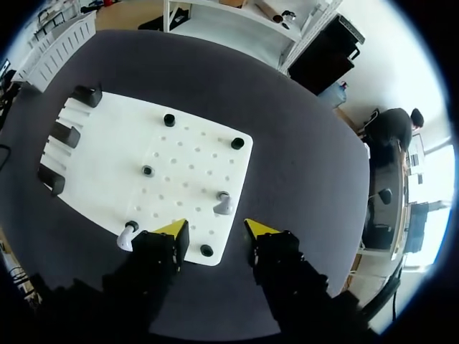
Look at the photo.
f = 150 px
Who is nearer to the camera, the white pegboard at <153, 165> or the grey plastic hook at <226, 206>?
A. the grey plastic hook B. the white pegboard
A. the grey plastic hook
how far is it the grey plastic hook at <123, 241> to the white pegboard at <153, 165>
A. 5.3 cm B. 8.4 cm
B. 8.4 cm
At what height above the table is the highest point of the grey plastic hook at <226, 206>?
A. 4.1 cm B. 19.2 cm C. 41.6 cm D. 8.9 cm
A. 4.1 cm
